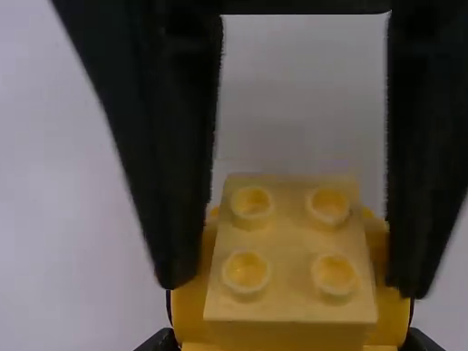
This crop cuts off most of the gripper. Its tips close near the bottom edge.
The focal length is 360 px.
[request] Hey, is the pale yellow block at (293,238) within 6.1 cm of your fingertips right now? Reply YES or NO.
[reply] YES
